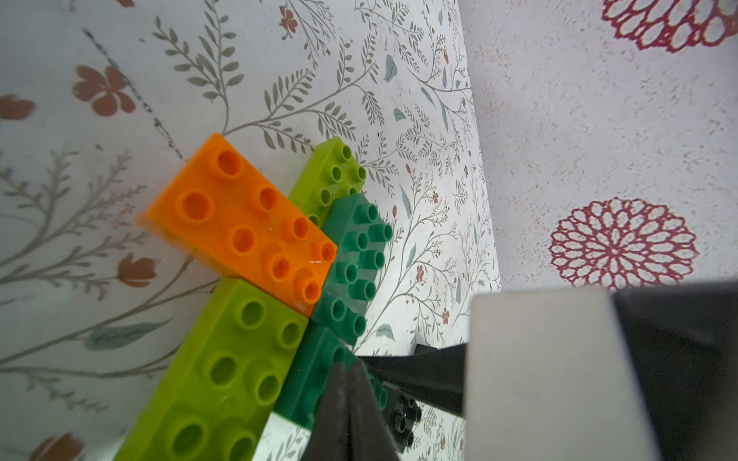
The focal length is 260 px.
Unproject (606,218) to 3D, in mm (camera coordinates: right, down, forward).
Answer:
(428, -15, 430)

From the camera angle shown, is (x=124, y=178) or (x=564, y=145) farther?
(x=564, y=145)

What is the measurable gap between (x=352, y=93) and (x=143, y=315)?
0.563 feet

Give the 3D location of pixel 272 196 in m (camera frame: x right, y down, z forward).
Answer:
(-0.028, -0.011, 0.092)

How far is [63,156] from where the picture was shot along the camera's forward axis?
0.079 m

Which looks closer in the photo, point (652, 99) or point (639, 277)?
point (652, 99)

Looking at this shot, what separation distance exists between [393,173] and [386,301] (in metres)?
0.102

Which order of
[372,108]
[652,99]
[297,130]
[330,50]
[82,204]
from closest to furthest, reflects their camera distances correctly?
[82,204] → [297,130] → [330,50] → [372,108] → [652,99]

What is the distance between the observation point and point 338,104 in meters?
0.176

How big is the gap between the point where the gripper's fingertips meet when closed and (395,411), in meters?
0.105

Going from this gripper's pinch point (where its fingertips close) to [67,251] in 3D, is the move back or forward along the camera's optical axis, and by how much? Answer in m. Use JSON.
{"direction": "back", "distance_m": 0.017}

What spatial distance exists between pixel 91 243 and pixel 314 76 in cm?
13.6

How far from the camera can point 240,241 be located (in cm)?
8.3

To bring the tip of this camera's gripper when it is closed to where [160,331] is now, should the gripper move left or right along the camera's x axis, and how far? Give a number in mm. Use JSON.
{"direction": "left", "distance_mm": 68}

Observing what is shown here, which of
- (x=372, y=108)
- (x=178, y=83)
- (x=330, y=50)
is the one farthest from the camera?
(x=372, y=108)

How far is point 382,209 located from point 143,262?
153 millimetres

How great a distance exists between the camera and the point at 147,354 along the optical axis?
0.089 m

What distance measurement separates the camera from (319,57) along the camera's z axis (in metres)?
0.166

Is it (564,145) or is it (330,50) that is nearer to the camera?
(330,50)

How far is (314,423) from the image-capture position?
0.215 ft

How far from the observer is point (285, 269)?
9.3 cm

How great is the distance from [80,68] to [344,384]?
127 mm

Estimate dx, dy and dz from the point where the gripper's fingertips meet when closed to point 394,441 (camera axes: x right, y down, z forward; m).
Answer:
(0.029, 0.081, 0.074)

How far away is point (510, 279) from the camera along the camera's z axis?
21.37 inches

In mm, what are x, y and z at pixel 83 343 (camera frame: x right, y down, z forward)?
(-81, 33, 78)

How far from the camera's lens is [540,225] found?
48.8 cm

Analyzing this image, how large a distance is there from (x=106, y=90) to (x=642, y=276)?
0.665 meters
